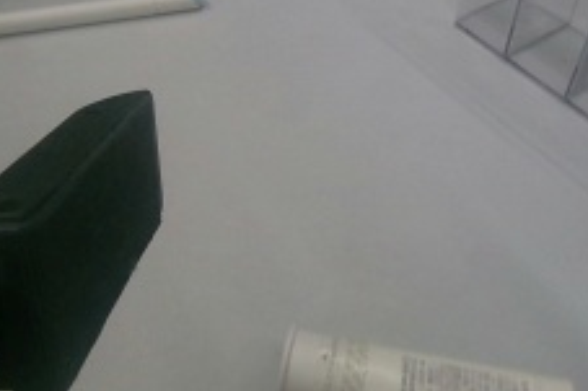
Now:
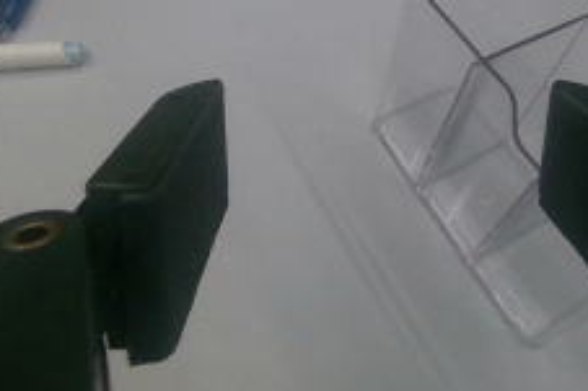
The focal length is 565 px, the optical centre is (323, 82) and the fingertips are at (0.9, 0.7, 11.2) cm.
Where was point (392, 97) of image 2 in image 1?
[467, 4]
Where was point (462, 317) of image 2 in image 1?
[571, 135]
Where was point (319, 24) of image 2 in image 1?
out of view
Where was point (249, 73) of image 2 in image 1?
[344, 3]
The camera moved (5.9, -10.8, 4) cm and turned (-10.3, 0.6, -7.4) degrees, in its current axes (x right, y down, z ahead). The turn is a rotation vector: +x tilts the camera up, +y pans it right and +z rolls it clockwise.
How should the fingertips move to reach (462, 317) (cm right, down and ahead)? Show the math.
In image 1: (571, 135)
Lens distortion: small
Corrected for the turn = (571, 135) rotated by (10.3, -0.6, 7.4) degrees = (560, 64)
Disparity in y = 64 - 317 = -253 px
Pixels from centre = 64 - 82 = -18 px
Depth = (focal length × move down - pixels from centre × move ahead) / disparity = (565 × (-10.8) - (-18) × 4) / (-253) = (-6102 - (-72)) / (-253) = -6030 / (-253) = 23.8 cm
Right of the camera = (x - centre x) × depth / focal length = (462 - 323) × 23.8 / 565 = 5.9 cm
Down from the camera = (y - centre y) × depth / focal length = (317 - 82) × 23.8 / 565 = 9.9 cm
From the fingertips = (right, down, depth) - fingertips = (5.9, 9.9, 23.8) - (0.9, 0.7, 11.2) = (5.0, 9.2, 12.6) cm
Between the fingers? no
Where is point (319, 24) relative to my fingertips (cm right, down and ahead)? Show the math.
In image 1: out of view, so can't triangulate
Depth by eye ≈ 33.2 cm
Right of the camera = (x - centre x) × depth / focal length = (319 - 323) × 33.2 / 565 = -0.2 cm
Down from the camera = (y - centre y) × depth / focal length = (24 - 82) × 33.2 / 565 = -3.4 cm
From the fingertips = (right, down, depth) - fingertips = (-0.2, -3.4, 33.2) - (0.9, 0.7, 11.2) = (-1.1, -4.1, 22.0) cm
Between the fingers? no
